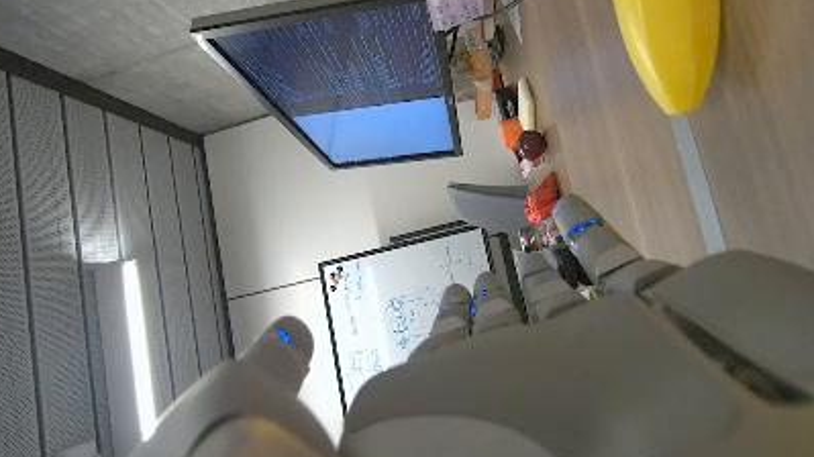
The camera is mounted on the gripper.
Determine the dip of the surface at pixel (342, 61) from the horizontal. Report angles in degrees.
81
